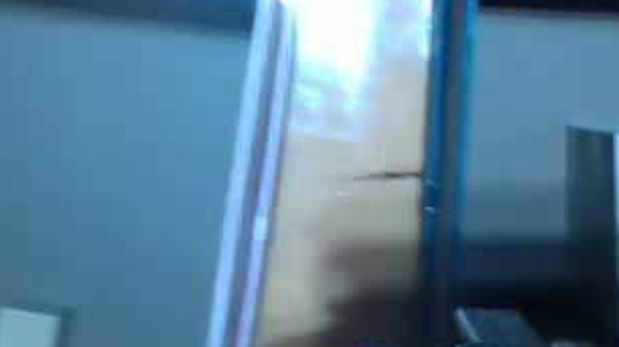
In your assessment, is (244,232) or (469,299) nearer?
(244,232)

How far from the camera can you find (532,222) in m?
0.328

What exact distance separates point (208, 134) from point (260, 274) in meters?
0.054

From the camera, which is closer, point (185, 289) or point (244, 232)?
point (244, 232)

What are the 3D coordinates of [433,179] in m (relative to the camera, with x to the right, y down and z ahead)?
(0.041, 0.002, 0.303)

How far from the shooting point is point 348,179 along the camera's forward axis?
1.108 ft

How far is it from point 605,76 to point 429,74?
6.3cm

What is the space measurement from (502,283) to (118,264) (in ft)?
0.453

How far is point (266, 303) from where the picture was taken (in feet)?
1.118

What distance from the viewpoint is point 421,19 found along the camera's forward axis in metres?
0.334

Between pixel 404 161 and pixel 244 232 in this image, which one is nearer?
pixel 244 232

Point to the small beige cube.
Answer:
[29, 341]

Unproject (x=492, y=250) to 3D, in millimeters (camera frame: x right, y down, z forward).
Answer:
(66, 28, 330)

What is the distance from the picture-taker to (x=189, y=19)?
0.328m

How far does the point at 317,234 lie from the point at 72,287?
0.296ft

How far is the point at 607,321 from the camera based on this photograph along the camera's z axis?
11.04 inches

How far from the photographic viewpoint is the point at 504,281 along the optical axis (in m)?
0.330

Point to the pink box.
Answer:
[262, 159]

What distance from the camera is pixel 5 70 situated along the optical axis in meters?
0.334
